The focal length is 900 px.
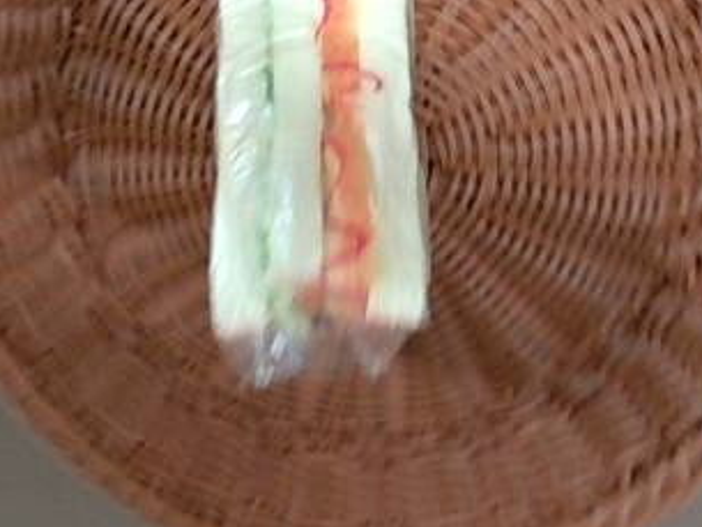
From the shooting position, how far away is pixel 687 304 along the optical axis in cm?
30.5

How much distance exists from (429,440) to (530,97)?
0.427 feet

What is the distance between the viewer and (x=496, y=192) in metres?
0.31

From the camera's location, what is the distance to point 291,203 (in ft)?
0.69

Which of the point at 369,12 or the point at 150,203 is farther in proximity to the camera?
the point at 150,203

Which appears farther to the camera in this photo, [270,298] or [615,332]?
[615,332]

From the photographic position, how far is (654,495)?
11.55 inches

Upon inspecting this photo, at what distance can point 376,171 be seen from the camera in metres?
0.21

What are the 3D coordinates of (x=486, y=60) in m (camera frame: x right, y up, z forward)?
(0.044, 0.066, 0.298)

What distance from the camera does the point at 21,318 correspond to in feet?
1.00

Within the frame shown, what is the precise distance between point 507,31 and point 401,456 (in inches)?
6.18

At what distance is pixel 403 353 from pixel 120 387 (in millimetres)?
105

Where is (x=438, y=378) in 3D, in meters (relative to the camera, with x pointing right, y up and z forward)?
(0.032, -0.043, 0.335)

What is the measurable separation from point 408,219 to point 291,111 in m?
0.04

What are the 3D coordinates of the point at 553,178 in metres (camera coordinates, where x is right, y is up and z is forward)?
(0.068, 0.029, 0.309)

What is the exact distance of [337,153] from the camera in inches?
8.48

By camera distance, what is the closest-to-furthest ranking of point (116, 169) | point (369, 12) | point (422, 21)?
point (369, 12) < point (422, 21) < point (116, 169)

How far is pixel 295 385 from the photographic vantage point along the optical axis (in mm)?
340

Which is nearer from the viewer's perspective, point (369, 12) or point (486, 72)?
point (369, 12)

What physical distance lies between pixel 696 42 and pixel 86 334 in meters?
0.23

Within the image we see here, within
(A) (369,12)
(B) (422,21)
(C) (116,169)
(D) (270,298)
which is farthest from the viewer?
(C) (116,169)

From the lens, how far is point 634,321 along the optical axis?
31.7 cm
